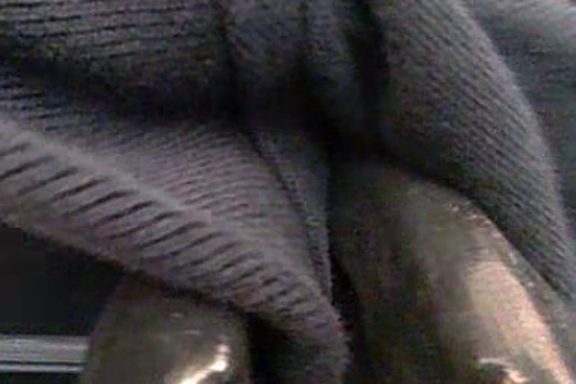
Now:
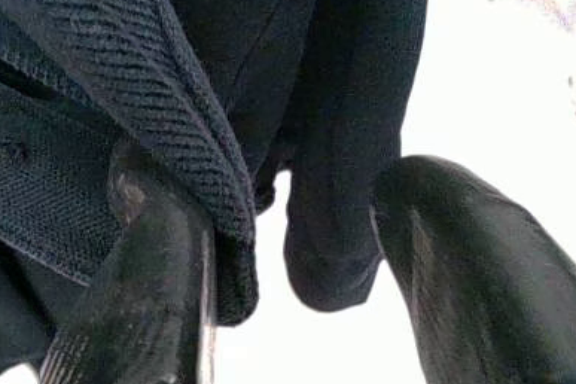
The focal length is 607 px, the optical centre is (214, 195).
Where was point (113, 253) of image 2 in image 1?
on the gripper
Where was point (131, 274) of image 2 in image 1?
on the gripper
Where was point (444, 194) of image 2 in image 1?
on the gripper
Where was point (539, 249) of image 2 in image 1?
on the gripper
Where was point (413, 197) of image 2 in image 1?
on the gripper
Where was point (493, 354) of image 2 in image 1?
on the gripper
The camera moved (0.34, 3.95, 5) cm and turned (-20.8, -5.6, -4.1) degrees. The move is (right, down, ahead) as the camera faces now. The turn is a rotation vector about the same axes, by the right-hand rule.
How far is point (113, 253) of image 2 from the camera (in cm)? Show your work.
Same point in image 1: it moves with the camera, so can't triangulate
Estimated depth ≈ 7.1 cm
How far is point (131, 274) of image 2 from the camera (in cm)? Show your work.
Same point in image 1: it moves with the camera, so can't triangulate
Estimated depth ≈ 6.5 cm
